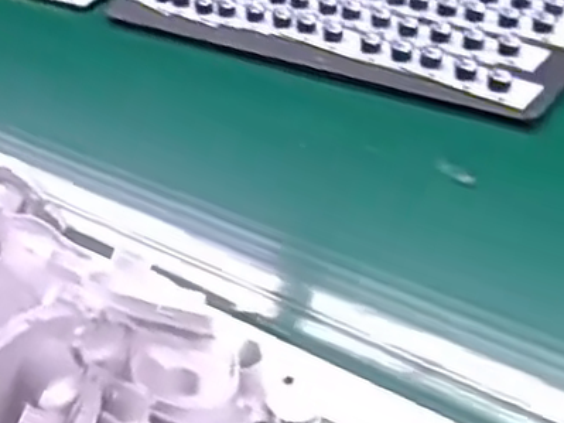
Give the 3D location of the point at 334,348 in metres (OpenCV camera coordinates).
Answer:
(0.032, 0.087, 0.605)

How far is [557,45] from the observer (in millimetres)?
878

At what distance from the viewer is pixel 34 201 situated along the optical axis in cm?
69.1

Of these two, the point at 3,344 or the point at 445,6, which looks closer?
the point at 3,344

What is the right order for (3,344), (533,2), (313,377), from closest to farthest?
(3,344), (313,377), (533,2)

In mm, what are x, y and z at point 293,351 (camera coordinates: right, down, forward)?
(6, 87, 594)

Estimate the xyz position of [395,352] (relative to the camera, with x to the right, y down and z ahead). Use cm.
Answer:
(7.1, 8.9, 61.0)

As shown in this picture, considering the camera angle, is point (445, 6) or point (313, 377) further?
point (445, 6)

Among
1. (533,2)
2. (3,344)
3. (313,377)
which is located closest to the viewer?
(3,344)

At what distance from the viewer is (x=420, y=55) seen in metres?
0.87

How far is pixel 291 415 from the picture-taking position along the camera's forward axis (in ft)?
1.84

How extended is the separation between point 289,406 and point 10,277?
0.652 feet

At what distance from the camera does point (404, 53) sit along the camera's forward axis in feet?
2.87

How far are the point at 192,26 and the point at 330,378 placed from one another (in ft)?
1.58

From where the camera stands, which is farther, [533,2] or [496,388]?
[533,2]

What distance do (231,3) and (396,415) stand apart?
1.751 ft

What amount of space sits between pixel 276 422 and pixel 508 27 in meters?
0.51

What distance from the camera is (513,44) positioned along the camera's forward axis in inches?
34.49

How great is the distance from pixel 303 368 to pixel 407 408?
0.07 m

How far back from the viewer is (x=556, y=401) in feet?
1.93

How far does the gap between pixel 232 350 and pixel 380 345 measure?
0.11 metres

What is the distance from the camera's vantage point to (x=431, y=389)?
0.59m

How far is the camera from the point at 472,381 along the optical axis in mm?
598
